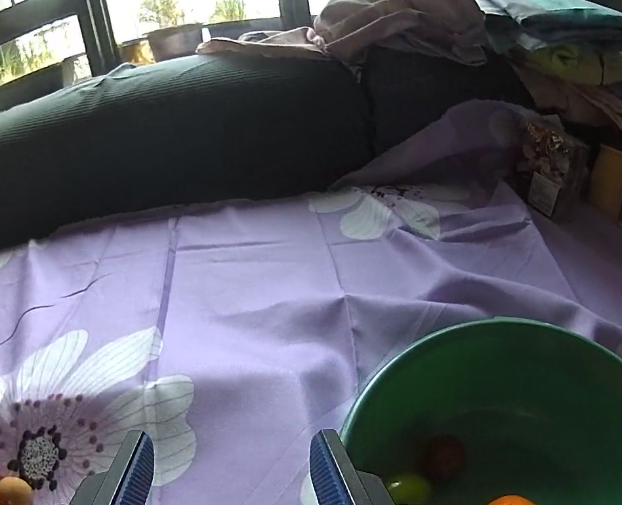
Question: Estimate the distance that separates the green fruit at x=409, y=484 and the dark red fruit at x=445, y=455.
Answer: Approx. 35 millimetres.

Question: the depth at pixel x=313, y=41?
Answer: Approx. 606 millimetres.

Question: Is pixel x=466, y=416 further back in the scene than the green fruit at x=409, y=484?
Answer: Yep.

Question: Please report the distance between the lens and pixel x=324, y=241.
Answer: Approx. 436 millimetres.

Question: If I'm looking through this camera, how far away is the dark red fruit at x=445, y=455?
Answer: Approx. 205 millimetres.

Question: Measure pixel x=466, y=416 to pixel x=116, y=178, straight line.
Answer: Approx. 532 millimetres.

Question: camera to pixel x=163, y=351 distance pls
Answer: Approx. 286 millimetres.

